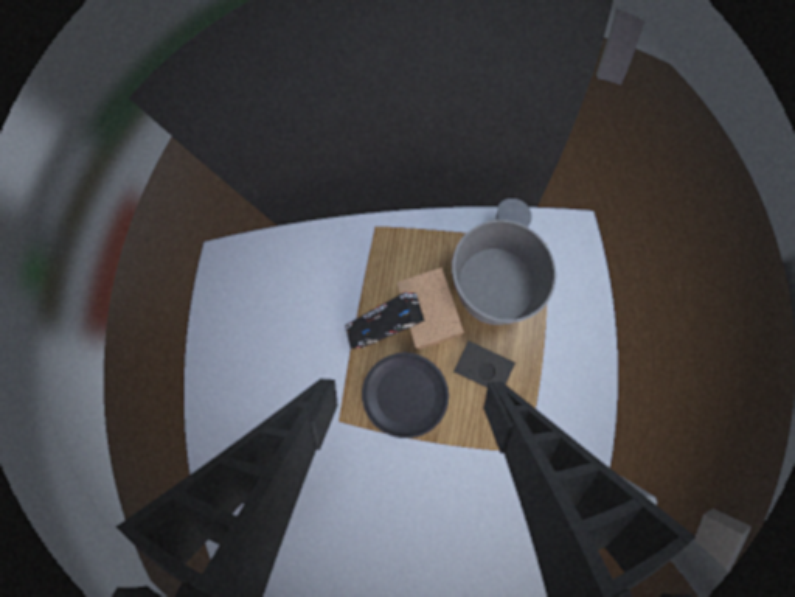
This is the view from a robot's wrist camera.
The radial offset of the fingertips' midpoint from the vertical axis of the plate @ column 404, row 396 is 0.069 meters.
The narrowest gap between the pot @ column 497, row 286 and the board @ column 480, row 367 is 0.037 meters.
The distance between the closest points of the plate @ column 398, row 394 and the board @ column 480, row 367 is 0.016 meters.
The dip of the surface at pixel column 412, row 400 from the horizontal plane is 0°.
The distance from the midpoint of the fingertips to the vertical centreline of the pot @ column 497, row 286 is 0.171 meters.
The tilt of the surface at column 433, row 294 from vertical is 90°.
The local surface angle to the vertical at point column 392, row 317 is 59°.
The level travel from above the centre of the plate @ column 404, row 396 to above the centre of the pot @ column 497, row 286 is 0.238 meters.
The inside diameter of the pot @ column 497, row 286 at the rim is 0.145 meters.
